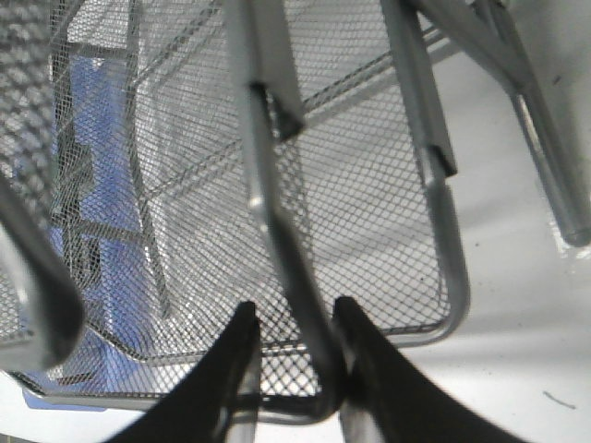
Which has the larger depth value, point (x=533, y=192) or point (x=378, y=348)?
point (x=533, y=192)

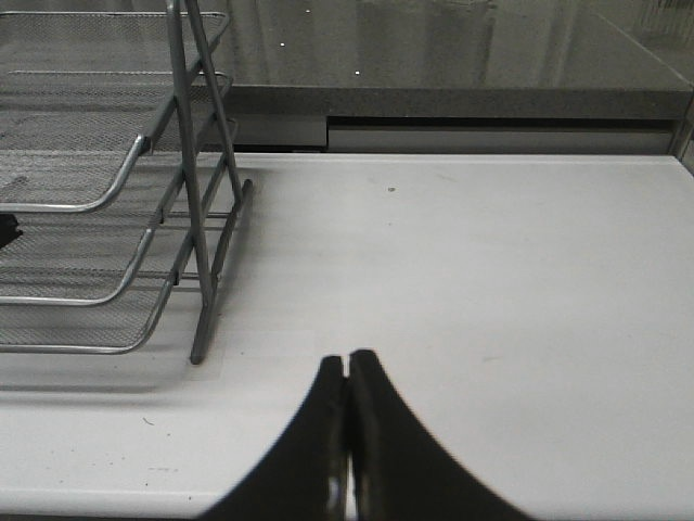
Which has the larger depth value, point (x=385, y=346) or point (x=438, y=460)?
point (x=385, y=346)

